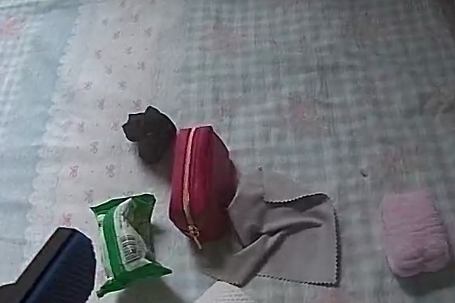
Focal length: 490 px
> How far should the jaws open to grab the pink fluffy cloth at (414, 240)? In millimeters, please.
54 mm
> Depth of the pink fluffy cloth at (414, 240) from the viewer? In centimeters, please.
39.5 cm
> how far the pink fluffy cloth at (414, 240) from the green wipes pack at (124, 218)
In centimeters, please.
26.0 cm
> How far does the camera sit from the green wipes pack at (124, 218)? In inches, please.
16.5 in
